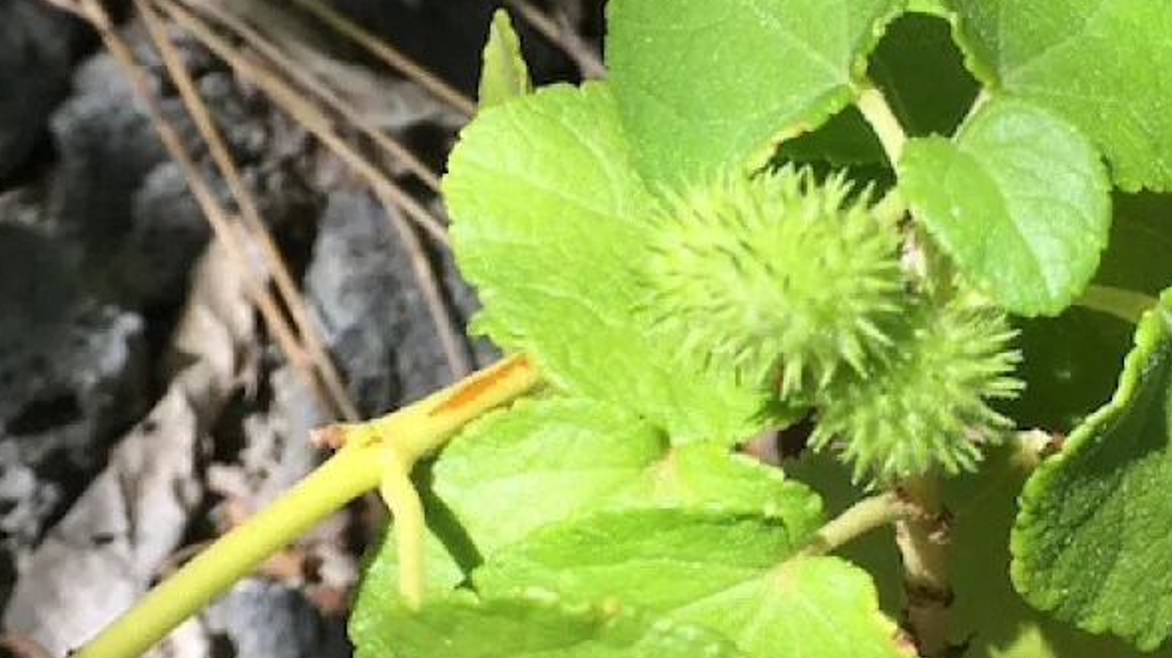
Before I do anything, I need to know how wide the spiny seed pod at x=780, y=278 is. 0.6 in.
